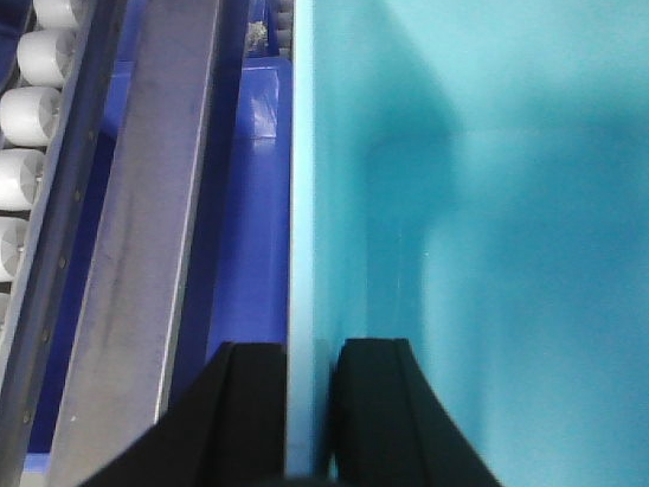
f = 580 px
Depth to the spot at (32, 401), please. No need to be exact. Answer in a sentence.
The spot at (32, 401) sits about 26 cm away.
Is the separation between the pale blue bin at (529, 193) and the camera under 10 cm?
No.
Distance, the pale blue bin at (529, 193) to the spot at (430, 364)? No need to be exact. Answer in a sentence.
I get 7 cm.
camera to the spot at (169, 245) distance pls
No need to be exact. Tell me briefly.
23 cm from the camera.
